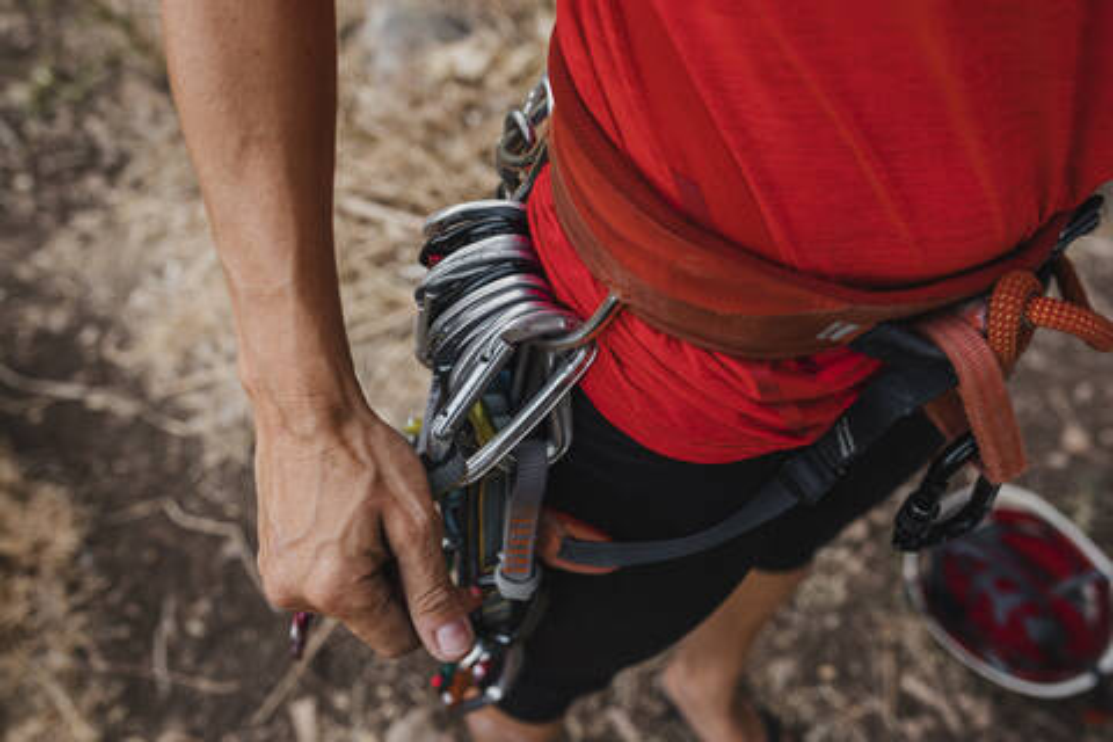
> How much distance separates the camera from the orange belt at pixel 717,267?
48.1 centimeters
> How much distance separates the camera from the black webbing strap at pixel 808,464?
61.5 centimeters
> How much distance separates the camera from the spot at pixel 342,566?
52.2 centimeters
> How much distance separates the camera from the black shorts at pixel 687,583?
67.6 centimeters
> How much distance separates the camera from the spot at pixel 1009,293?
51.8 centimeters
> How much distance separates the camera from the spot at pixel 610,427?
57.5 centimeters
